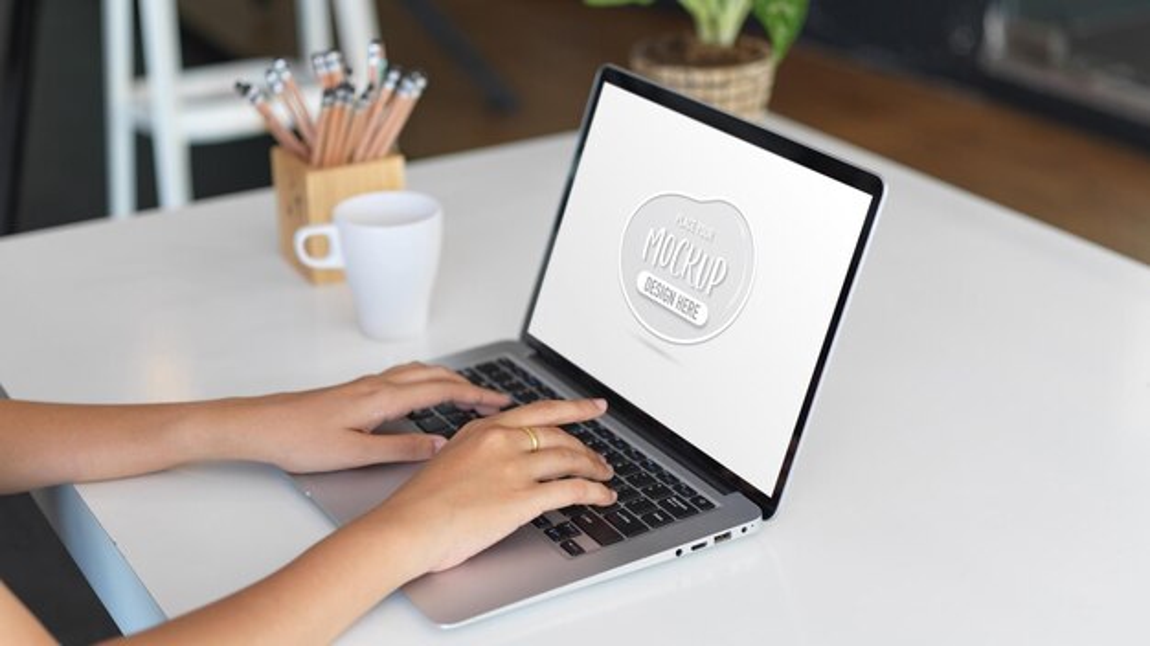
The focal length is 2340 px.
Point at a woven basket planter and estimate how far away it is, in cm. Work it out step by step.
Pixel: (710, 72)
Endpoints: (631, 54), (772, 85)
Span in pixels = √((772 - 631)² + (85 - 54)²) = 144 px
Physical span ≈ 11.9 cm
Depth = focal length · physical span / span in pixels = 2340 · 11.9 / 144 = 193.4 cm
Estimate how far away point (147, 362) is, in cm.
159.0
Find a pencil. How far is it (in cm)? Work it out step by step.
Pixel: (377, 114)
Endpoints: (357, 160), (395, 66)
Span in pixels = √((395 - 357)² + (160 - 66)²) = 101 px
Physical span ≈ 7.4 cm
Depth = focal length · physical span / span in pixels = 2340 · 7.4 / 101 = 171.4 cm
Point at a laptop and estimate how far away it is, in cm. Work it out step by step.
Pixel: (656, 342)
Endpoints: (463, 623), (783, 138)
Span in pixels = √((783 - 463)² + (623 - 138)²) = 581 px
Physical span ≈ 35.3 cm
Depth = focal length · physical span / span in pixels = 2340 · 35.3 / 581 = 142.2 cm
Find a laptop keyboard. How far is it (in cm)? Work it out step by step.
Pixel: (627, 461)
Endpoints: (462, 373), (667, 523)
Span in pixels = √((667 - 462)² + (523 - 373)²) = 254 px
Physical span ≈ 15.2 cm
Depth = focal length · physical span / span in pixels = 2340 · 15.2 / 254 = 140.0 cm
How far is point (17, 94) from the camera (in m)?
2.581
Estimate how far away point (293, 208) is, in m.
1.733
